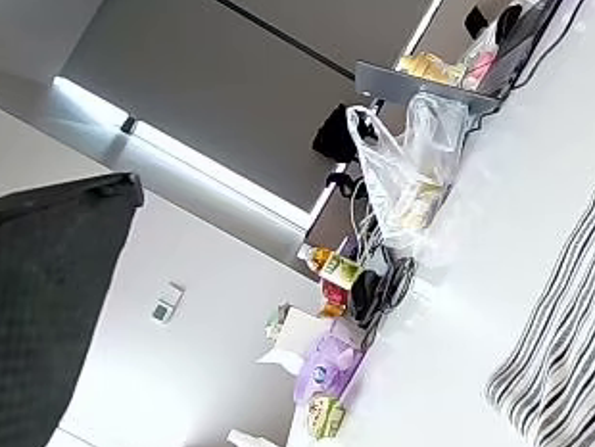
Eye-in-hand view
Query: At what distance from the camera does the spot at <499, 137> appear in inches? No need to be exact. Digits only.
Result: 30
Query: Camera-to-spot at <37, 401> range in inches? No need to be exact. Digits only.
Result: 3
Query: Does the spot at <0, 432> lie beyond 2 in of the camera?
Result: Yes
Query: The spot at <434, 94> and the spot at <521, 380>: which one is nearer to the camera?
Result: spot at <521, 380>
